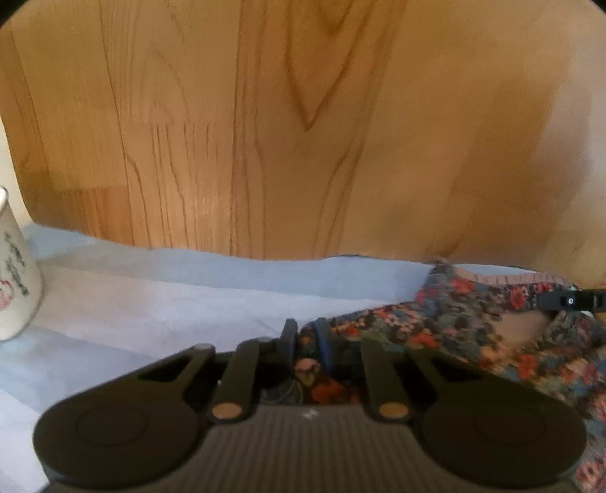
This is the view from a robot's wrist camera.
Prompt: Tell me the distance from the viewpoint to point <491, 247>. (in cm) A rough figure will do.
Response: 26cm

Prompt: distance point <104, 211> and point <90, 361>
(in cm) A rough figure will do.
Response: 14cm

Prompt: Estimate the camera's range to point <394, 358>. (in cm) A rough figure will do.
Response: 9cm

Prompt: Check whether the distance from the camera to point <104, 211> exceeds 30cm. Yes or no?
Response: No

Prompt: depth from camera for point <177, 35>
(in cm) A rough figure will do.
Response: 11cm

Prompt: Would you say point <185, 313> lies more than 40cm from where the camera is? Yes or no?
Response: No

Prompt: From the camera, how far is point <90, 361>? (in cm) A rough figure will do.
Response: 13cm

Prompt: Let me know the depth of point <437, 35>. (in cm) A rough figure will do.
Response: 12cm

